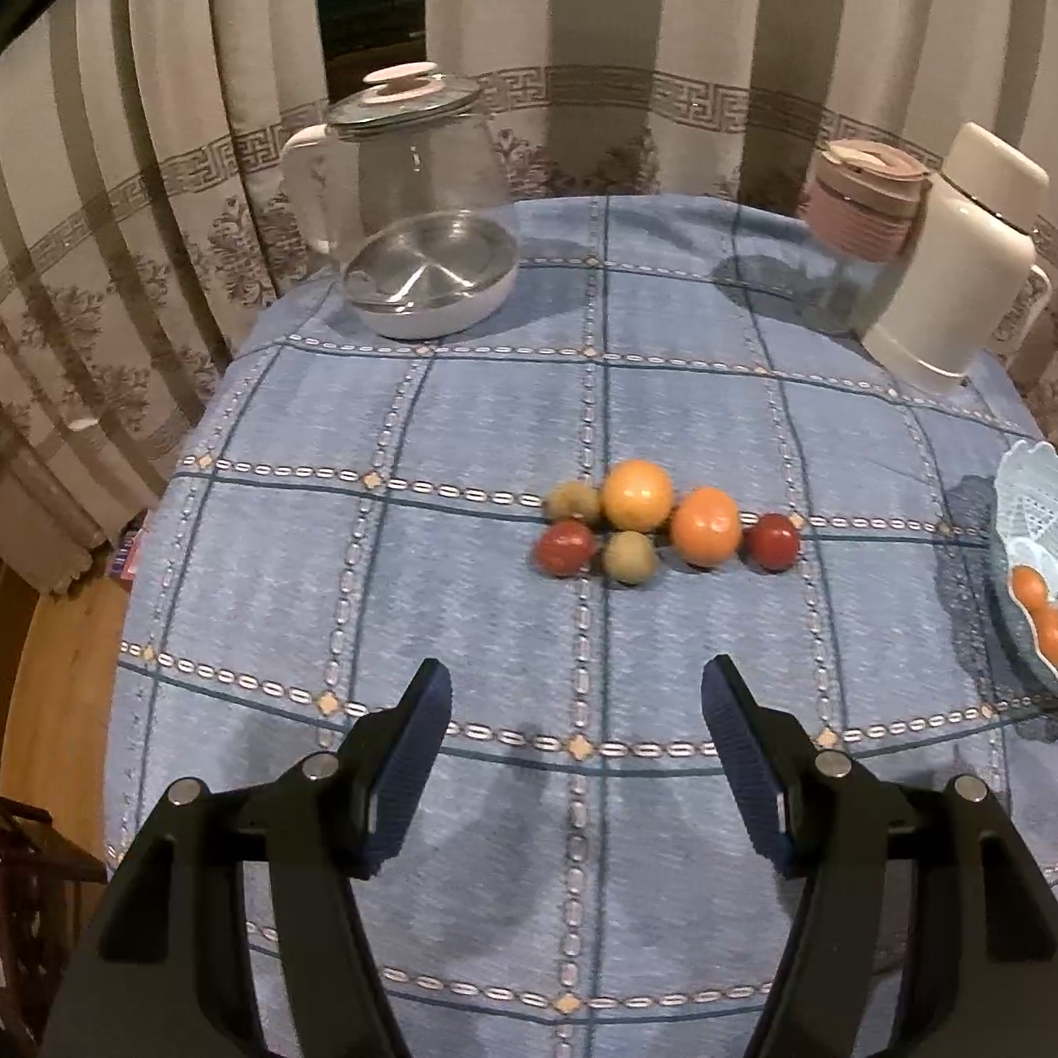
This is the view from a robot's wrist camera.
How much jaw opening does the orange at (637, 494) require?
37mm
How much jaw opening does the red fruit at (565, 548) require?
26mm
